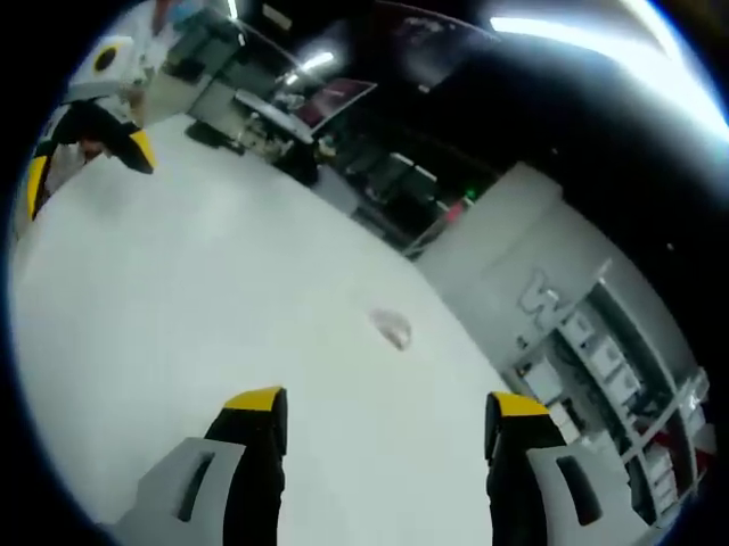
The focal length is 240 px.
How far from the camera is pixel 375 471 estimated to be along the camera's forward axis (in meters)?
0.157

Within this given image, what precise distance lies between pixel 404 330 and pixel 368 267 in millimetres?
195

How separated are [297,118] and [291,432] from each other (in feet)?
2.697

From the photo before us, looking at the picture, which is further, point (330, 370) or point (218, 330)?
point (330, 370)

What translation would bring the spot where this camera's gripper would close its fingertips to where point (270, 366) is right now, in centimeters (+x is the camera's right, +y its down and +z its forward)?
(-9.9, 1.2, 4.4)

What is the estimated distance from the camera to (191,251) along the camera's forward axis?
0.179 metres

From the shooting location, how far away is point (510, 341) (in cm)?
207.7

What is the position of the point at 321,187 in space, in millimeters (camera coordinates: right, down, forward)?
(-658, -1082, 2520)

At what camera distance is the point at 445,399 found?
14.09 inches

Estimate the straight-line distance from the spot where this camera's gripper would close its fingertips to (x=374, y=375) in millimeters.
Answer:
155

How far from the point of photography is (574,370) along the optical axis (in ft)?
5.037

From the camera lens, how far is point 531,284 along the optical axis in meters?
2.118

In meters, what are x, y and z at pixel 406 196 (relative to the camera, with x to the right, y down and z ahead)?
(0.377, -1.262, 3.345)

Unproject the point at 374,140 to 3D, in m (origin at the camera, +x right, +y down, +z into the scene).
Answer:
(-0.107, -2.545, 3.775)

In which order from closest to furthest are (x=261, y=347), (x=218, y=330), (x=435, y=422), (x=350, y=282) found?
(x=218, y=330), (x=261, y=347), (x=435, y=422), (x=350, y=282)

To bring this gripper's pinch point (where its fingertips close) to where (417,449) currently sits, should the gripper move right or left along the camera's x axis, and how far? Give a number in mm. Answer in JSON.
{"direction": "right", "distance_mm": 29}

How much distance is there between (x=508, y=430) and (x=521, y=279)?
2548mm

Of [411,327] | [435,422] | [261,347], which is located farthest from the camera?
[411,327]

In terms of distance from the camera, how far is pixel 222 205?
0.892ft

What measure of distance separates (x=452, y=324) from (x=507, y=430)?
85.6 centimetres

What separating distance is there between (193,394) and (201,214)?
215 millimetres

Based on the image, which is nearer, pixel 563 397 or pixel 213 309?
pixel 213 309

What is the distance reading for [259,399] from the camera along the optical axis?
0.086 m

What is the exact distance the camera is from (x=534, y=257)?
2167mm

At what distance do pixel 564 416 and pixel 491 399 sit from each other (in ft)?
7.068

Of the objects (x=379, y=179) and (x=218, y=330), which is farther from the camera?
(x=379, y=179)

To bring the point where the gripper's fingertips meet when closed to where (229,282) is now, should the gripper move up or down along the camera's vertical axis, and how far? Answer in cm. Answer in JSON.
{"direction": "up", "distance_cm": 5.6}
